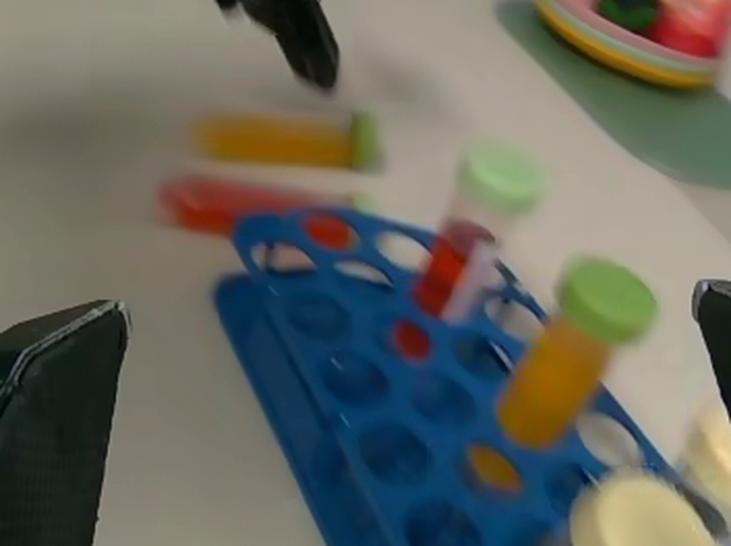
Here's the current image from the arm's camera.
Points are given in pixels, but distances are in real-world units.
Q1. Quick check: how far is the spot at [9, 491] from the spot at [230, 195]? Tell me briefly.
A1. Approximately 14.1 in.

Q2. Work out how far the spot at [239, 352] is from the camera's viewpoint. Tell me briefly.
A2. Depth: 14.2 in.

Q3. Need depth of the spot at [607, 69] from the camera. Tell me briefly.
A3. Approximately 30.2 in.

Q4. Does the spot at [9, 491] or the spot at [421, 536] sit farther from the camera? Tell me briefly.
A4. The farther one is the spot at [421, 536].

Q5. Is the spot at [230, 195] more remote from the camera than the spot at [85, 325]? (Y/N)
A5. Y

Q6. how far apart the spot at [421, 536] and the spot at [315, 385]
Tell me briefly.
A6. Around 2.7 in.

